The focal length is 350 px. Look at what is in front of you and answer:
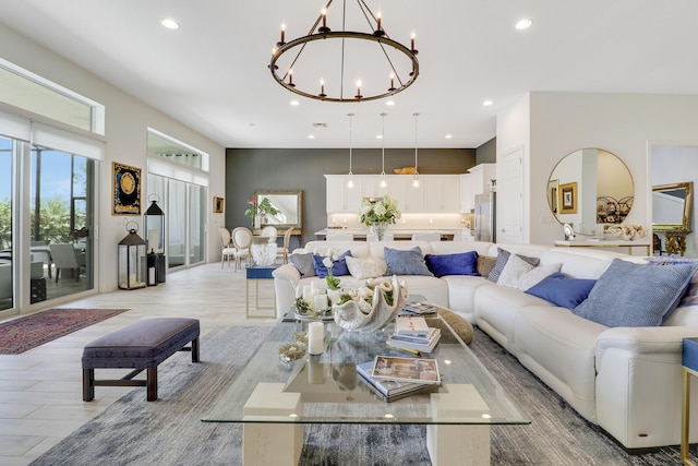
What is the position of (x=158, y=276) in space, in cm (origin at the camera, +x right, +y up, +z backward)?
(-338, -78, -616)

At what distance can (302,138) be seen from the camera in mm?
8438

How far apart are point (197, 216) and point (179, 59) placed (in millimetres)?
5013

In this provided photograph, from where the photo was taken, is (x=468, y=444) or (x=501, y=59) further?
(x=501, y=59)

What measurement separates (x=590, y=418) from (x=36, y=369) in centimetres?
372

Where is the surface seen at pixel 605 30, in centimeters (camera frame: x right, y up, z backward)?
(268, 211, -361)

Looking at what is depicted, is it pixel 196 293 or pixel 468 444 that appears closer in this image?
pixel 468 444

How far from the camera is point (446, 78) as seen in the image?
16.0 feet

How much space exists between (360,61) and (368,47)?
372mm

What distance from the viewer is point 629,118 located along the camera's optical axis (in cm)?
527

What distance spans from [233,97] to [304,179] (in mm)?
4037

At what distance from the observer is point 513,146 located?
5801mm

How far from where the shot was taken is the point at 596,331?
78.5 inches

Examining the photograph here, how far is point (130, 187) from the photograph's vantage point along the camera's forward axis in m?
5.85

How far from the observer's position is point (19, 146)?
13.4ft

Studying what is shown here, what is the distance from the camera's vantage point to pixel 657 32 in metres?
3.64

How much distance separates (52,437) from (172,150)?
7.37 metres

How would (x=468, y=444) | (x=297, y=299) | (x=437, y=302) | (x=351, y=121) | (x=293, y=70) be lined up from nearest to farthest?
1. (x=468, y=444)
2. (x=297, y=299)
3. (x=437, y=302)
4. (x=293, y=70)
5. (x=351, y=121)

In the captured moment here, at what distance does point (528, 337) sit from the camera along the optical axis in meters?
2.42

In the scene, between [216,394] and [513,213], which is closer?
[216,394]

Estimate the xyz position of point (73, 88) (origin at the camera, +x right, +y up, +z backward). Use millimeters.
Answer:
(-3663, 1915, -4605)

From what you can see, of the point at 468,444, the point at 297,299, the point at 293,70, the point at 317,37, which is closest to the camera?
the point at 468,444

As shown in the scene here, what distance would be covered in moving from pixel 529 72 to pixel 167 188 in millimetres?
7040
